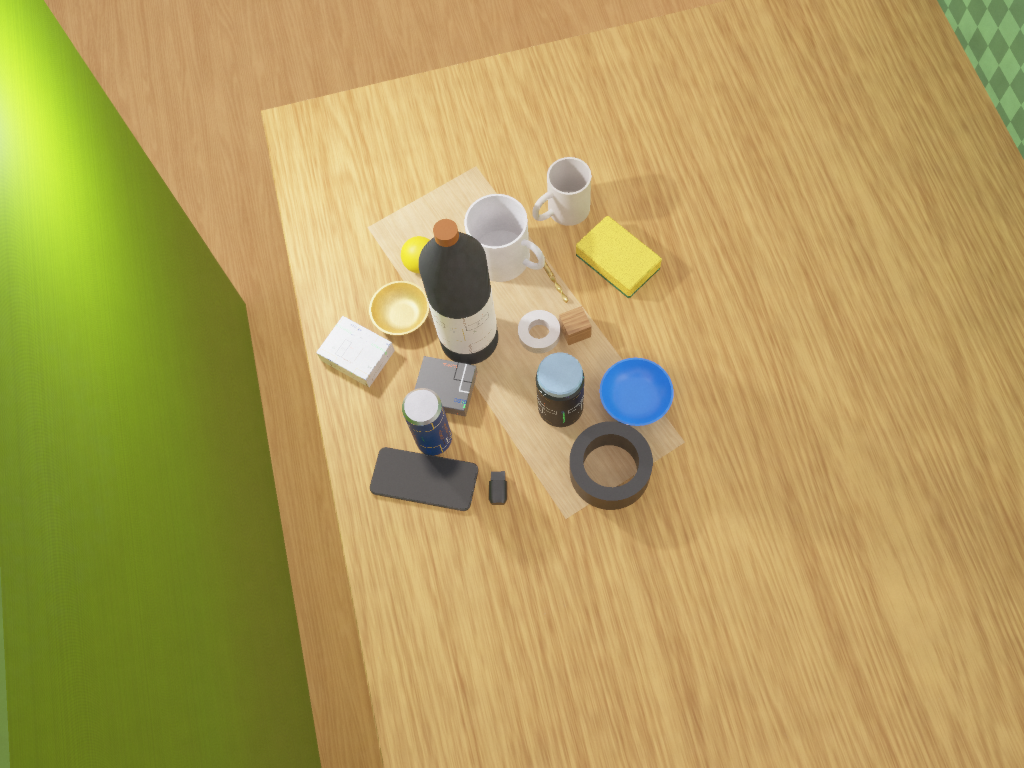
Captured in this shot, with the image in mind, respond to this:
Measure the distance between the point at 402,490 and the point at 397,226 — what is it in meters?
0.435

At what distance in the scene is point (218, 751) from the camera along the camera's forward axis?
1.315m

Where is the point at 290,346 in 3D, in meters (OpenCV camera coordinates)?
(-0.489, -0.083, 2.189)

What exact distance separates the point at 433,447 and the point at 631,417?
28.5 cm

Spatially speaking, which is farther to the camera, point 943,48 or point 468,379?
point 943,48

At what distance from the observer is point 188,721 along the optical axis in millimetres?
1234

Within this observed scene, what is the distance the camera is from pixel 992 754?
4.035ft

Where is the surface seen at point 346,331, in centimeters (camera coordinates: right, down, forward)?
(-24.5, -7.8, 146.5)

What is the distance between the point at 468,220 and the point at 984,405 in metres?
0.783

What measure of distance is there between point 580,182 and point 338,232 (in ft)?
1.275

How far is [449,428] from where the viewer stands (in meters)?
1.391

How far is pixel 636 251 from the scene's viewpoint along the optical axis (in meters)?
1.489

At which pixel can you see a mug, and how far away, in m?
[501,229], 1.545 m

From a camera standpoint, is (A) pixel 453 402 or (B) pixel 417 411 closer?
(B) pixel 417 411

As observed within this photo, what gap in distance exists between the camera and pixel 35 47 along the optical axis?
4.250ft

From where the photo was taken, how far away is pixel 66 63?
4.610 ft

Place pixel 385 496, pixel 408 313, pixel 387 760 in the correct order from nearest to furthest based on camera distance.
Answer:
pixel 387 760, pixel 385 496, pixel 408 313

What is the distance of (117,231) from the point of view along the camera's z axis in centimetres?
144.4
